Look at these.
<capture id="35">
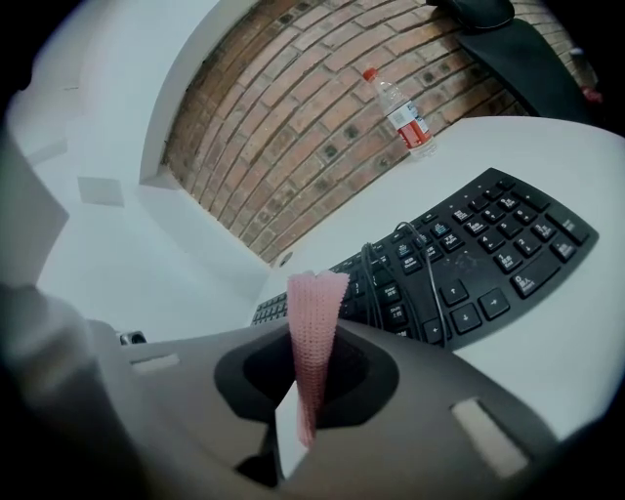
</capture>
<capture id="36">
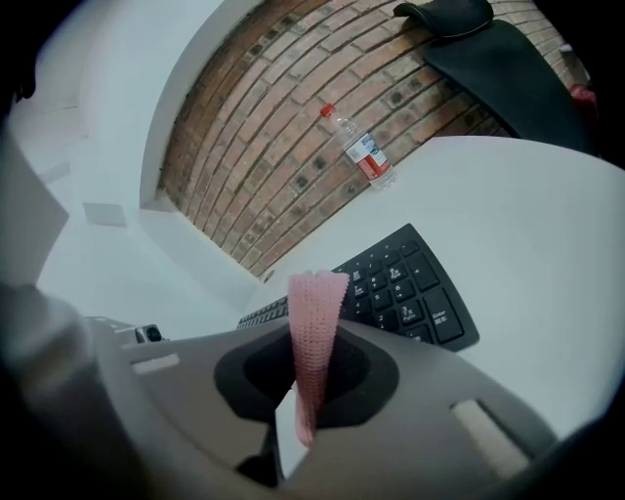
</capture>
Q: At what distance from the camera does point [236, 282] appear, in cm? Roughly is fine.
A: 65 cm
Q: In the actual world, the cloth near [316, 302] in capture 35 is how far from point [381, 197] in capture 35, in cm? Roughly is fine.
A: 30 cm
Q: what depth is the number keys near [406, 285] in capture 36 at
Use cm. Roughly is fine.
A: 10 cm
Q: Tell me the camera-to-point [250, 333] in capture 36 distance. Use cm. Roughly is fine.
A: 7 cm
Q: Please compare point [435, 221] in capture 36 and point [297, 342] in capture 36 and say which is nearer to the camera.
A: point [297, 342] in capture 36
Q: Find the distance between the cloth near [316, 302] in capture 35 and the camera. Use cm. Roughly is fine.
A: 7 cm
